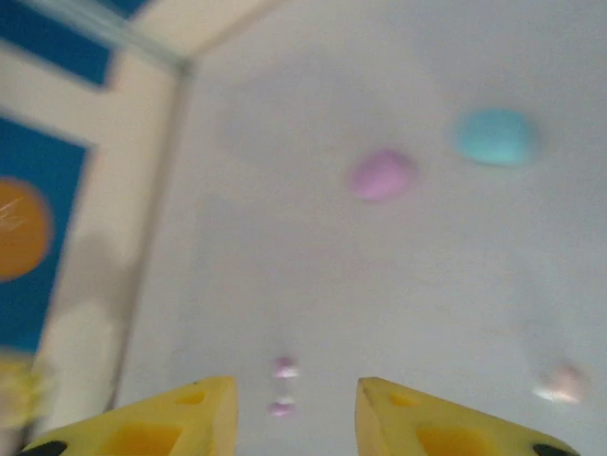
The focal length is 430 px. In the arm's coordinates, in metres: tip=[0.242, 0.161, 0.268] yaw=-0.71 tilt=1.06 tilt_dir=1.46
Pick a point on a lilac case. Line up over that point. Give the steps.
Lilac case: pixel (383, 176)
Where the gripper would land: (592, 396)
Error right in the picture ≈ -0.127 m
Error up in the picture ≈ 0.194 m
Picture right, in the arm's axes = (cos(yaw), sin(yaw)) = (cos(-0.71), sin(-0.71)) = (0.758, -0.652)
Picture up, in the arm's axes = (-sin(yaw), cos(yaw)) = (0.652, 0.758)
Move = error right * picture right + error up * picture up = -0.127 * (0.758, -0.652) + 0.194 * (0.652, 0.758) = (0.030, 0.230) m
Target = tip + move = (0.242, 0.161) + (0.030, 0.230) = (0.272, 0.391) m
Length of the move = sqrt(0.030^2 + 0.230^2) = 0.232 m
Lined up already (within 0.02 m)? 0.232 >= 0.02, so no
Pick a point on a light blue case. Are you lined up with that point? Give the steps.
Light blue case: pixel (496, 136)
Where the gripper would land: (592, 396)
Error right in the picture ≈ -0.023 m
Error up in the picture ≈ 0.190 m
Picture right, in the arm's axes = (cos(yaw), sin(yaw)) = (cos(-0.71), sin(-0.71)) = (0.758, -0.652)
Picture up, in the arm's axes = (-sin(yaw), cos(yaw)) = (0.652, 0.758)
Move = error right * picture right + error up * picture up = -0.023 * (0.758, -0.652) + 0.190 * (0.652, 0.758) = (0.106, 0.159) m
Target = tip + move = (0.242, 0.161) + (0.106, 0.159) = (0.348, 0.320) m
Length of the move = sqrt(0.106^2 + 0.159^2) = 0.191 m
Lined up (within 0.02 m)? 0.191 >= 0.02, so no
